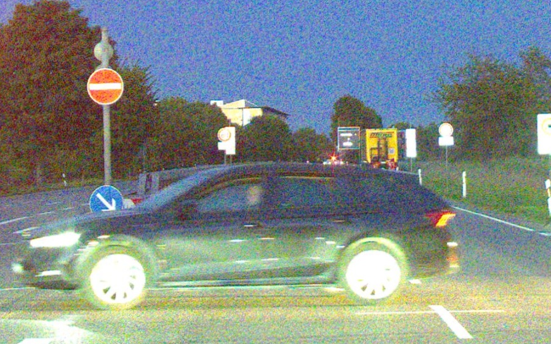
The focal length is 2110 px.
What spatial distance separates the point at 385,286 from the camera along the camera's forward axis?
72.0 feet

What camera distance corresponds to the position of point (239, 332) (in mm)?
18553

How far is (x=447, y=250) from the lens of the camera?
21942mm

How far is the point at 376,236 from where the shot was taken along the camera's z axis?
71.1 feet

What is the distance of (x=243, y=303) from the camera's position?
881 inches

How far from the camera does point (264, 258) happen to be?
848 inches

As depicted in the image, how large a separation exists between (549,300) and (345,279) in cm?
244

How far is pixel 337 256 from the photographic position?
21.7m

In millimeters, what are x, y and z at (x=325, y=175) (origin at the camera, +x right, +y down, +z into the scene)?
(525, 29, 21912)

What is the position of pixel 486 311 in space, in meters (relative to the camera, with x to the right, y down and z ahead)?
(2.10, 1.38, 20.95)

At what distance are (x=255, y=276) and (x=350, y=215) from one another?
3.87 ft

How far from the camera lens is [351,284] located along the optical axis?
21709 mm

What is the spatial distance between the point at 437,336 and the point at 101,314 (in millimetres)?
4131

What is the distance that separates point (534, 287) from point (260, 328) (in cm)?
694

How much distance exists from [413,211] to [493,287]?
141 inches

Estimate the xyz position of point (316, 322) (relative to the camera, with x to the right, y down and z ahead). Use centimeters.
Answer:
(38, 140, 1960)

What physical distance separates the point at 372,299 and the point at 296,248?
1.51 m

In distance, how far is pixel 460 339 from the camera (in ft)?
58.4
